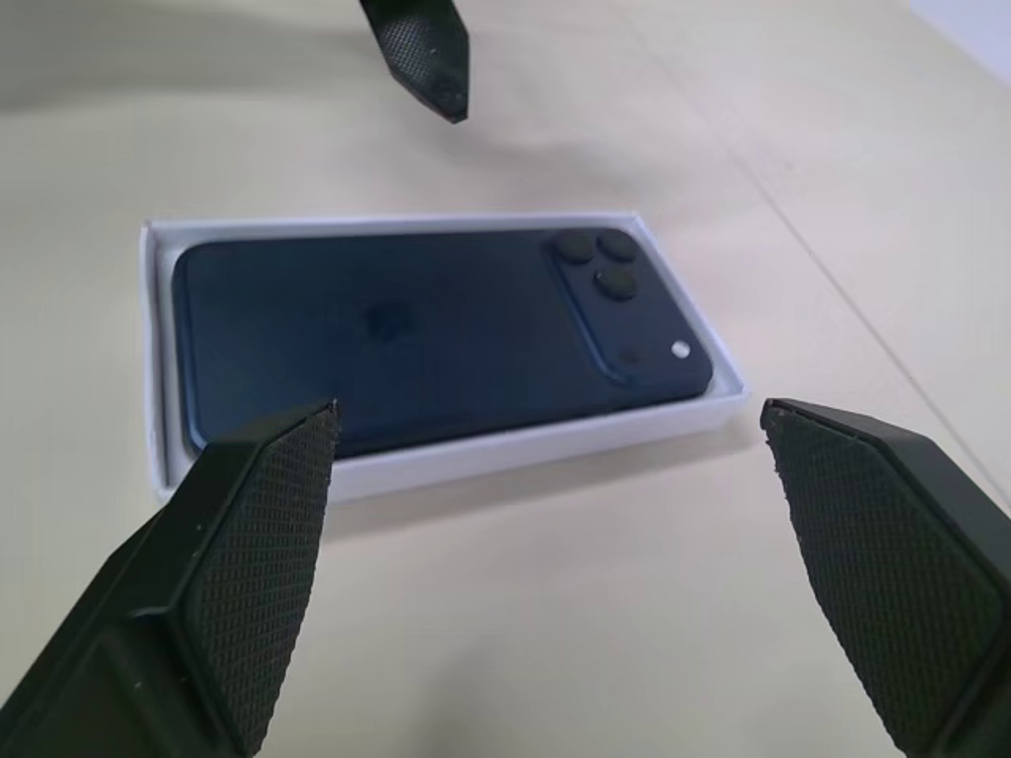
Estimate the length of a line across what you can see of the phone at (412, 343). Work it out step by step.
Actual size ~ 15.6 cm
Endpoints: (178, 353), (694, 333)
Apparent size = sqrt((694 - 178)**2 + (353 - 333)**2) = 516 px
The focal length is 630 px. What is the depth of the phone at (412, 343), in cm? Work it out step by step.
Depth = focal length * actual size / apparent size = 630 * 15.6 / 516 = 19.0 cm
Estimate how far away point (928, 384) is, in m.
0.241
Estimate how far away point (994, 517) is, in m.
0.063
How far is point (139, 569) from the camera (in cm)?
5.9
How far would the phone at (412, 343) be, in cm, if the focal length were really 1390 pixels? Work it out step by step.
Depth = focal length * actual size / apparent size = 1390 * 15.6 / 516 = 42.0 cm
